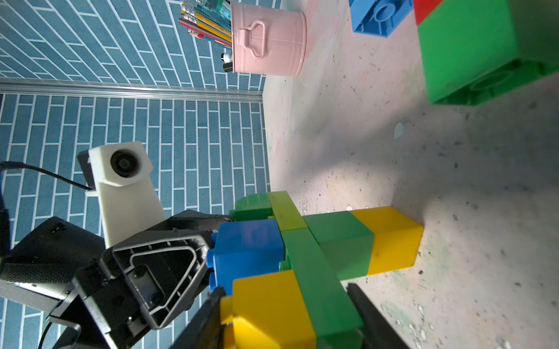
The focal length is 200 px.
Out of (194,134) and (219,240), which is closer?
(219,240)

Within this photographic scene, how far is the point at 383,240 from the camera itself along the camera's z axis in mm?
128

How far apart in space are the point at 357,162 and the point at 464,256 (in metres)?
0.114

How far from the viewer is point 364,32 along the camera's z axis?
0.152 metres

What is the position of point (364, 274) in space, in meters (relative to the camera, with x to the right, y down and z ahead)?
(0.055, 0.059, 0.133)

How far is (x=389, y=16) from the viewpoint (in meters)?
0.143

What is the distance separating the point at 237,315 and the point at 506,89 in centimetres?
14.4

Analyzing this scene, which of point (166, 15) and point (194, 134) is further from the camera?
point (194, 134)

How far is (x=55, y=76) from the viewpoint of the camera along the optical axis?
696 mm

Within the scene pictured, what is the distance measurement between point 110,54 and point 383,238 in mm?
880

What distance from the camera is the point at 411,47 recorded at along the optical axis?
14.1cm

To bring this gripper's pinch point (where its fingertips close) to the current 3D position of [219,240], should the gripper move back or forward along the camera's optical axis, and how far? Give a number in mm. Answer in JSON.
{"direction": "forward", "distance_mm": 19}

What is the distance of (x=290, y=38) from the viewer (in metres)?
0.314

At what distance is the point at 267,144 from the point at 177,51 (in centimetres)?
39.6

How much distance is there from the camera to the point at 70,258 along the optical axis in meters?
0.182

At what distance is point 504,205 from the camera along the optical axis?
0.312 ft

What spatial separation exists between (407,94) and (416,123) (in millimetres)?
23

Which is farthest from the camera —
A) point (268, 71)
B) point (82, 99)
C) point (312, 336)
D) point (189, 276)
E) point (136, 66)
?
point (82, 99)

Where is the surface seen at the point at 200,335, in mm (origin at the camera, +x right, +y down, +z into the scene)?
(-29, 51, 70)

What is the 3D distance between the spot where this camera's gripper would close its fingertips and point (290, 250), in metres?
0.018

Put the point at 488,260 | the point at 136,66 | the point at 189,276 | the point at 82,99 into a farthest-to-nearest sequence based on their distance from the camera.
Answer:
the point at 82,99
the point at 136,66
the point at 189,276
the point at 488,260

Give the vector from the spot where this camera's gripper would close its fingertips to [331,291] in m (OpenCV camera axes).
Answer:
(0.019, -0.009, -0.016)

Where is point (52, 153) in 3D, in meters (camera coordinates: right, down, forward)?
(-0.802, -0.088, 0.685)

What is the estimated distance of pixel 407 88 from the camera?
0.145m

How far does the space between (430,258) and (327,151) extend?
169 mm

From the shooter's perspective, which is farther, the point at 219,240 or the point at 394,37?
the point at 394,37

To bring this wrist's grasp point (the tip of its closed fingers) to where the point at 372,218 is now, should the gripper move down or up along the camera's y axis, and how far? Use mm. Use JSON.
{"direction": "up", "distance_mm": 25}
